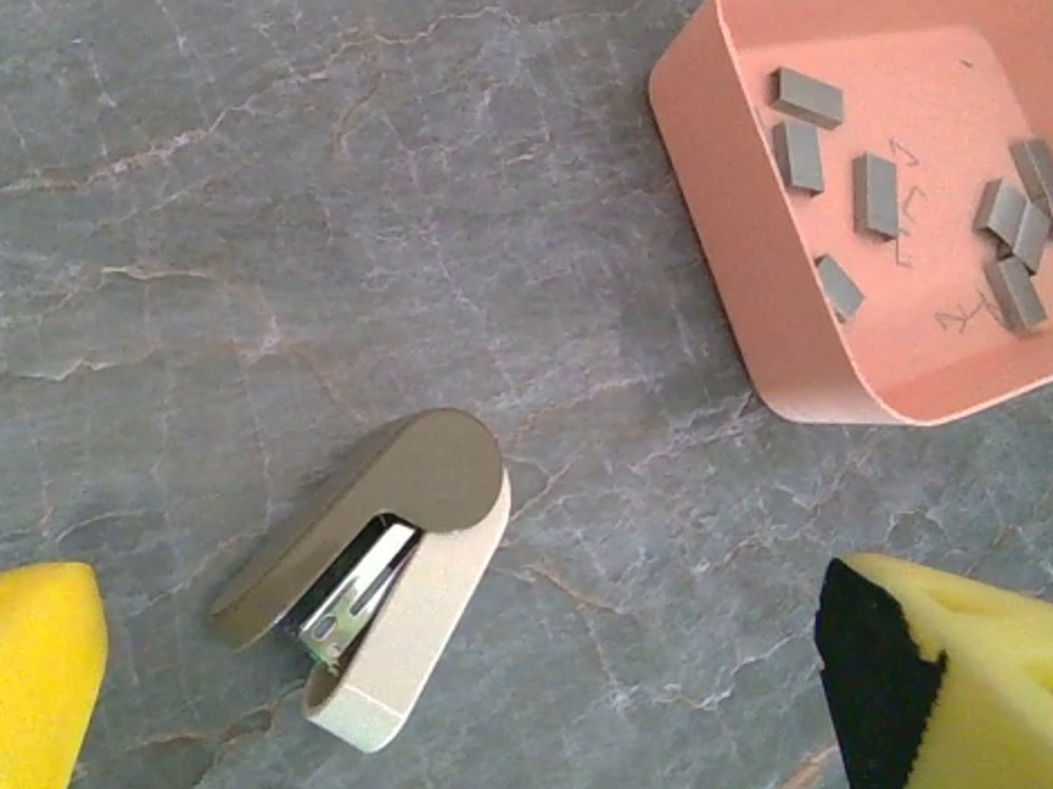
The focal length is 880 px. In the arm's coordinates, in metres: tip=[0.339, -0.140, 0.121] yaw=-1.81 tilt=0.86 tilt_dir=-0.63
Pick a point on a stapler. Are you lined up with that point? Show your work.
Stapler: at (370, 577)
Going straight down, the gripper lands at: (286, 594)
Gap right in the image ≈ 0.018 m
Gap up in the image ≈ 0.002 m
Image right, in the arm's axes = (cos(yaw), sin(yaw)) = (cos(-1.81), sin(-1.81)) = (-0.237, -0.972)
Image up, in the arm's axes = (-sin(yaw), cos(yaw)) = (0.972, -0.237)
Move = gap right × image right + gap up × image up = 0.018 × (-0.237, -0.972) + 0.002 × (0.972, -0.237) = (-0.002, -0.018) m
Goal = tip + move = (0.339, -0.140) + (-0.002, -0.018) = (0.337, -0.158) m
Distance to move = √((-0.002)² + (-0.018)²) = 0.018 m
Lined up (within 0.02 m)? 0.018 < 0.02, so yes
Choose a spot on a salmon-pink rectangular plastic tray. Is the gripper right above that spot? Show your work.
Salmon-pink rectangular plastic tray: at (962, 50)
Going straight down, the gripper lands at: (286, 594)
Gap right in the image ≈ 0.249 m
Gap up in the image ≈ 0.186 m
Image right, in the arm's axes = (cos(yaw), sin(yaw)) = (cos(-1.81), sin(-1.81)) = (-0.237, -0.972)
Image up, in the arm's axes = (-sin(yaw), cos(yaw)) = (0.972, -0.237)
Move = gap right × image right + gap up × image up = 0.249 × (-0.237, -0.972) + 0.186 × (0.972, -0.237) = (0.122, -0.286) m
Goal = tip + move = (0.339, -0.140) + (0.122, -0.286) = (0.461, -0.426) m
Distance to move = √(0.122² + (-0.286)²) = 0.311 m
Lined up (within 0.02 m)? 0.311 ≥ 0.02, so no
